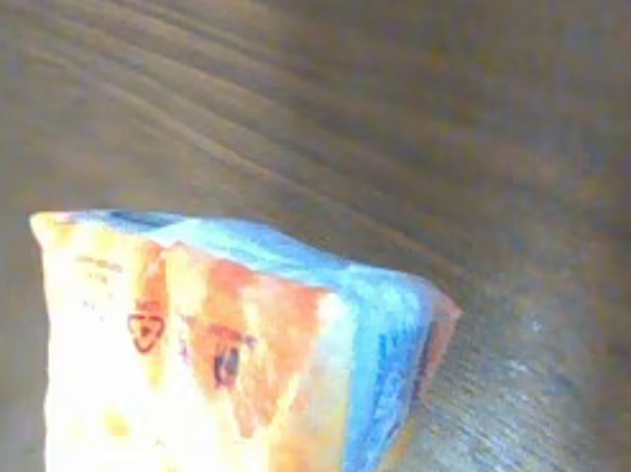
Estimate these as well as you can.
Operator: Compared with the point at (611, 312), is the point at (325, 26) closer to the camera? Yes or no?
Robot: no
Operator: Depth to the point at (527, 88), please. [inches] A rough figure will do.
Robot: ~5 inches
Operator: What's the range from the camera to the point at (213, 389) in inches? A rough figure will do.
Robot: ~4 inches
